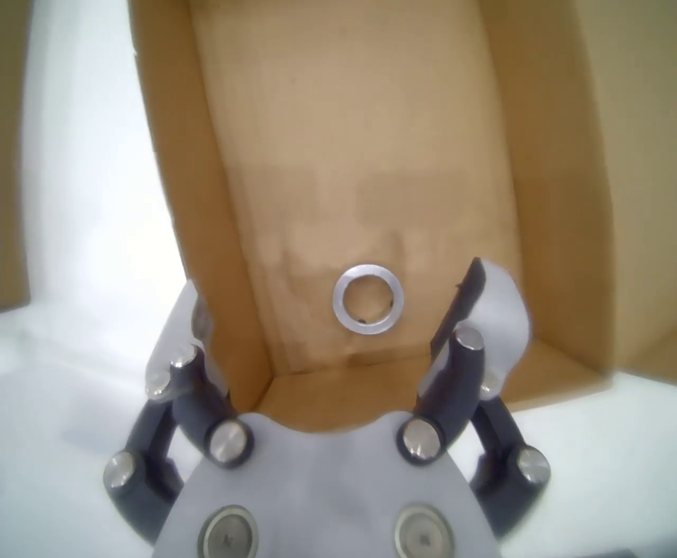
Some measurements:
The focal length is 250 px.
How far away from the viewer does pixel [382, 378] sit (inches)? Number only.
7
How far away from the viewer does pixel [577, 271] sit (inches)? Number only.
5
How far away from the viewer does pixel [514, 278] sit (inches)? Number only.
7
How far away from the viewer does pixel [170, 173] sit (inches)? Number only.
5
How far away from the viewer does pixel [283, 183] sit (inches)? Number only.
7
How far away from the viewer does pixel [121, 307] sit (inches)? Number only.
8
